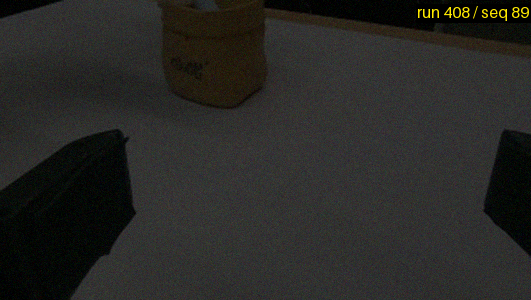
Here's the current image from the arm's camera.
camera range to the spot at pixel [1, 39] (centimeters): 43.6
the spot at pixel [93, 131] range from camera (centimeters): 26.7
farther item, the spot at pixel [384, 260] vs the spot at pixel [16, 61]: spot at pixel [16, 61]
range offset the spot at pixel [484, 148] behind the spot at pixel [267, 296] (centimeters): 7.2
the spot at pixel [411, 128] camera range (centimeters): 25.3
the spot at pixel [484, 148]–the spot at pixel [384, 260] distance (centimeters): 11.9
